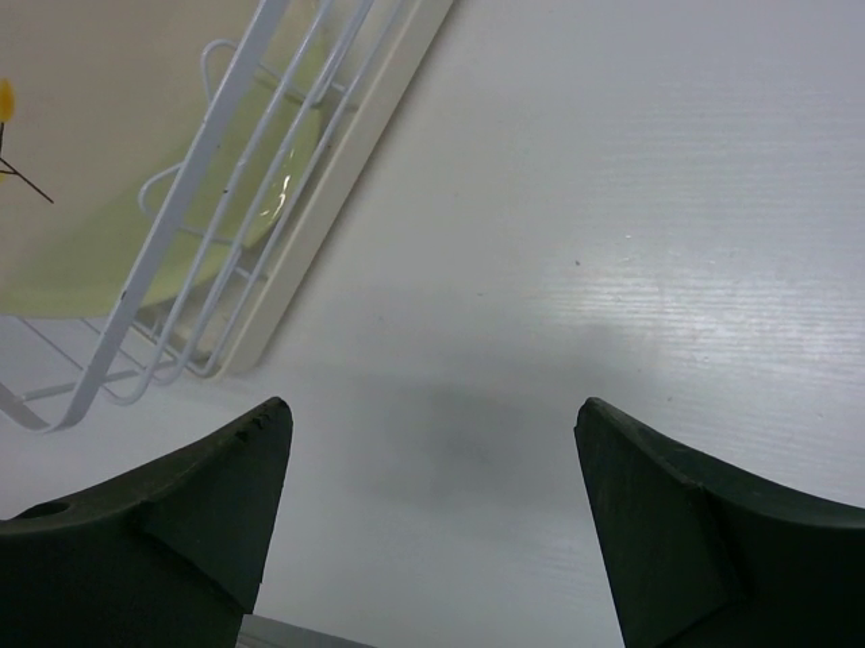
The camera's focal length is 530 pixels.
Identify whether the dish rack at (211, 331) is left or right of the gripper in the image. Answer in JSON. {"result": "left"}
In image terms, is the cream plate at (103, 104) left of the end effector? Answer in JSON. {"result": true}
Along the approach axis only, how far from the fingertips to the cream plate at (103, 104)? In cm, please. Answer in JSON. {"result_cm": 13}
